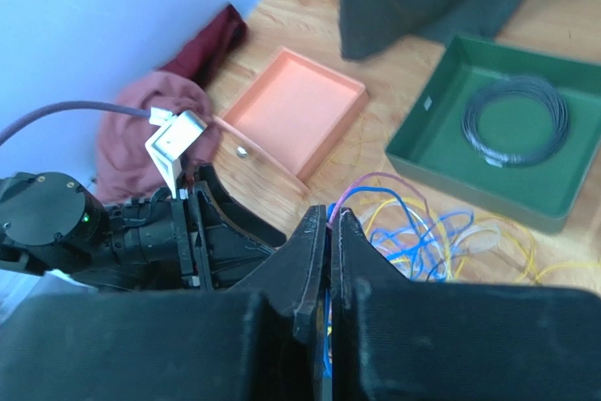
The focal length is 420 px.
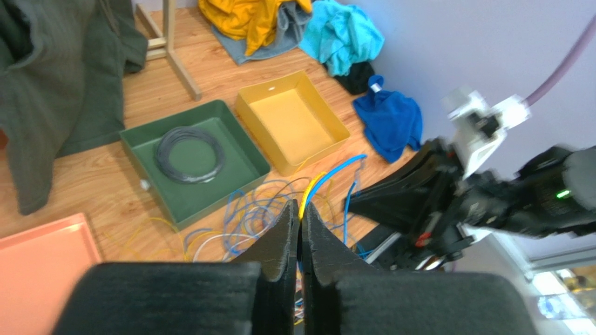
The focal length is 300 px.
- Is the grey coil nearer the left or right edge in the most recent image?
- Left.
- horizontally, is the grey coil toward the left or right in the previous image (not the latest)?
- Right.
